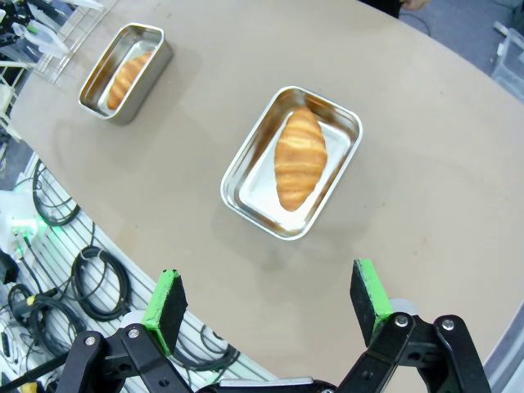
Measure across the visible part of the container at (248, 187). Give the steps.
Physical span ≈ 13.7 cm
Edges: (248, 135), (334, 186)
Span in pixels = √((334 − 248)² + (186 − 135)²) = 100 px
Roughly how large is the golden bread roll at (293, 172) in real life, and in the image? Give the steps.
Physical span ≈ 12.5 cm
Edges: (280, 203), (316, 120)
Span in pixels = √((316 − 280)² + (203 − 120)²) = 90 px
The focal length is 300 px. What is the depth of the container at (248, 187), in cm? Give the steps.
Depth = focal length × physical span / span in pixels = 300 × 13.7 / 100 = 41.1 cm
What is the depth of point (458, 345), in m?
0.073
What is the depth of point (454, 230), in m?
0.368
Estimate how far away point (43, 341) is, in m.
0.604
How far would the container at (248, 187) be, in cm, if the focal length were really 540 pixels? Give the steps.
Depth = focal length × physical span / span in pixels = 540 × 13.7 / 100 = 74.0 cm
